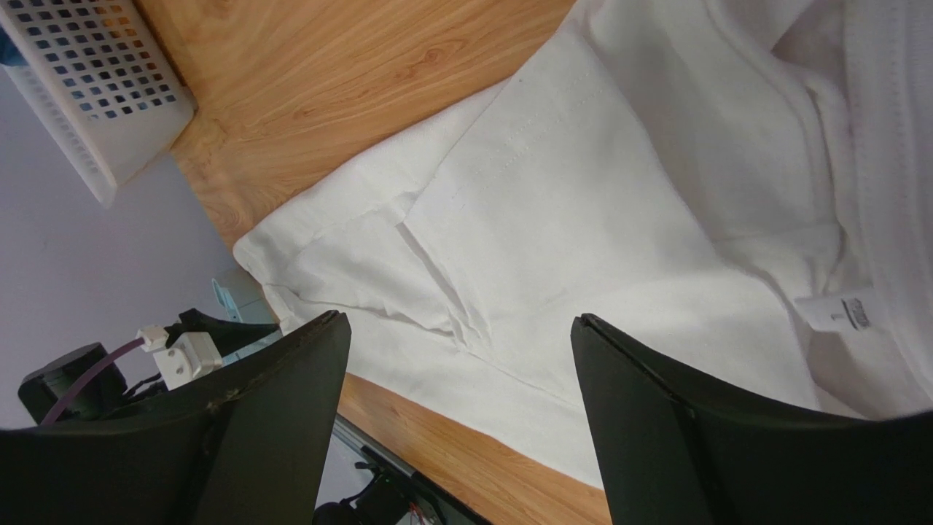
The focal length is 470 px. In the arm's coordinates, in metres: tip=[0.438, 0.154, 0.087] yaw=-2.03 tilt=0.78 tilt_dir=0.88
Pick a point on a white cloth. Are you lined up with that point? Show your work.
White cloth: at (620, 192)
Where the gripper would land if it went straight down: (584, 216)
Gap right in the picture ≈ 0.012 m
Gap up in the picture ≈ 0.017 m
Picture right, in the arm's axes = (cos(yaw), sin(yaw)) = (cos(-2.03), sin(-2.03)) = (-0.443, -0.896)
Picture up, in the arm's axes = (-sin(yaw), cos(yaw)) = (0.896, -0.443)
Move = gap right · picture right + gap up · picture up = 0.012 · (-0.443, -0.896) + 0.017 · (0.896, -0.443) = (0.010, -0.018) m
Target = tip + move = (0.438, 0.154) + (0.010, -0.018) = (0.448, 0.136) m
Distance to move = √(0.010² + (-0.018)²) = 0.021 m
Lined up (within 0.02 m)? 0.021 ≥ 0.02, so no
